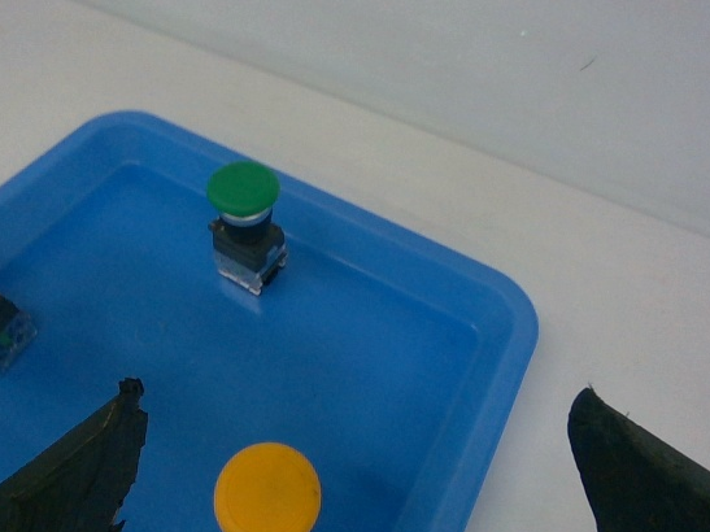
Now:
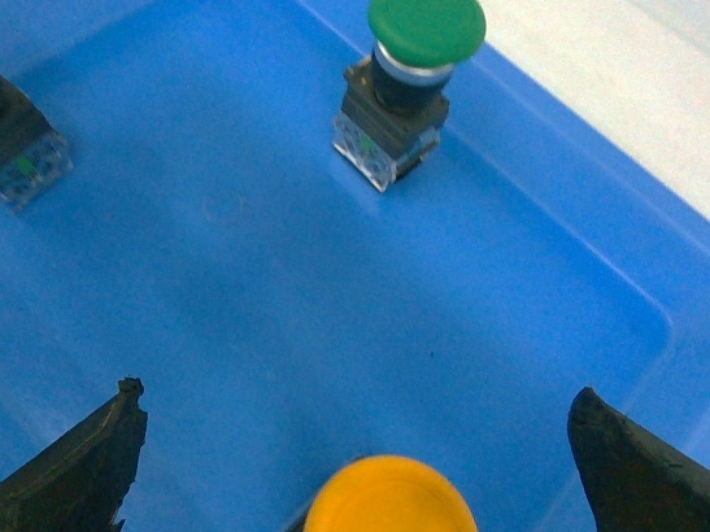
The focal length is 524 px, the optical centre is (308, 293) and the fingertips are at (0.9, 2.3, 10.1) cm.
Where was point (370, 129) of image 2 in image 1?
[235, 257]
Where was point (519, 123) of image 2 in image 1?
[339, 227]
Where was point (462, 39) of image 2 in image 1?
[267, 194]
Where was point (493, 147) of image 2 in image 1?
[328, 245]
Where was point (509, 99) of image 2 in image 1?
[327, 213]
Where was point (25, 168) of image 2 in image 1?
[5, 341]
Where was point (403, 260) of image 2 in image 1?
[283, 336]
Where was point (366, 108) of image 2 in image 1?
[228, 245]
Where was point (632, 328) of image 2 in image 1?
[451, 339]
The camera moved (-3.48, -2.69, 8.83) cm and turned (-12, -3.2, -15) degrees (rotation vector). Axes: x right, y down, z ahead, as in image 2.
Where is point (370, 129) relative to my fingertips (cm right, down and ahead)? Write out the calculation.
Same point in image 1: (235, 257)
Lens distortion: small
Without the rotation = (235, 257) rotated by (12, 3.2, 15) degrees = (289, 130)
Parallax in x = 289 - 370 = -81 px
Pixels from centre = 289 - 308 = -19 px
Depth = (focal length × move right - pixels from centre × move ahead) / parallax = (524 × (-3.48) - (-19) × 8.83) / (-81) = (-1823.52 - (-167.77)) / (-81) = -1655.75 / (-81) = 20.4 cm
Right of the camera = (x - centre x) × depth / focal length = (370 - 308) × 20.4 / 524 = 2.4 cm
Down from the camera = (y - centre y) × depth / focal length = (129 - 293) × 20.4 / 524 = -6.4 cm
From the fingertips = (right, down, depth) - fingertips = (2.4, -6.4, 20.4) - (0.9, 2.3, 10.1) = (1.5, -8.7, 10.3) cm
Between the fingers? no
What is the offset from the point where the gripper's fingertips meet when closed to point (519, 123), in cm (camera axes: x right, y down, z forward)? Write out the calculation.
Same point in image 1: (339, 227)
Lens distortion: small
Without the rotation = (339, 227) rotated by (12, 3.2, 15) degrees = (402, 126)
Parallax in x = 402 - 519 = -117 px
Pixels from centre = 402 - 308 = 94 px
Depth = (focal length × move right - pixels from centre × move ahead) / parallax = (524 × (-3.48) - 94 × 8.83) / (-117) = (-1823.52 - 830.02) / (-117) = -2653.54 / (-117) = 22.7 cm
Right of the camera = (x - centre x) × depth / focal length = (519 - 308) × 22.7 / 524 = 9.1 cm
Down from the camera = (y - centre y) × depth / focal length = (123 - 293) × 22.7 / 524 = -7.4 cm
From the fingertips = (right, down, depth) - fingertips = (9.1, -7.4, 22.7) - (0.9, 2.3, 10.1) = (8.2, -9.7, 12.6) cm
Between the fingers? no
